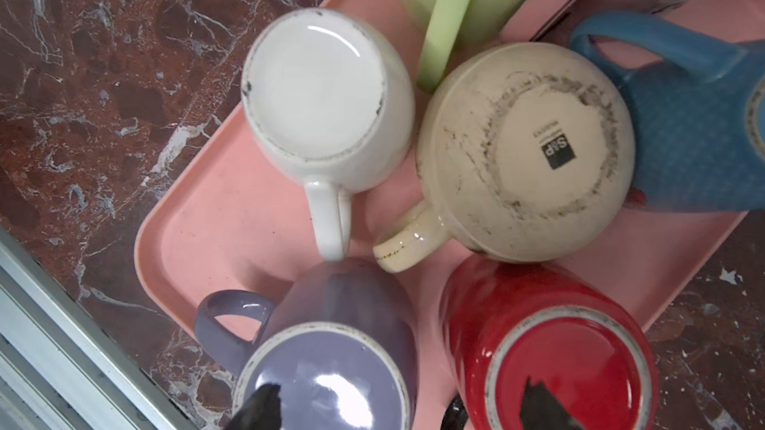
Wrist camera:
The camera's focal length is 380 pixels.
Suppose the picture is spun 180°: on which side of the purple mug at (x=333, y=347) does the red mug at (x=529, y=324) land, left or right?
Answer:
left
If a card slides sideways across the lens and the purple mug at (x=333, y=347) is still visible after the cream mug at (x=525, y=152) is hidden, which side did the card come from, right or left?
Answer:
right
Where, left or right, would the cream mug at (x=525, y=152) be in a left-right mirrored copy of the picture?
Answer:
left
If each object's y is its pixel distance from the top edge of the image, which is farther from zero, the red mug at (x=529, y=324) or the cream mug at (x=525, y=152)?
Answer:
the red mug
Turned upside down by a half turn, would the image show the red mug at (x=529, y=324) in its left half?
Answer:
yes
